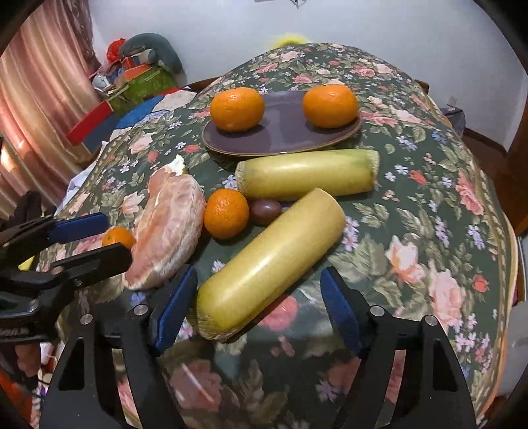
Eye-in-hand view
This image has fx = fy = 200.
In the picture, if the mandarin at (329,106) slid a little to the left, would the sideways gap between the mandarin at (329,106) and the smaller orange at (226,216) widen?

no

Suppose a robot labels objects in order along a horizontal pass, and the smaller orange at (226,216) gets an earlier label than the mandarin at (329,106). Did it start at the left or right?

left

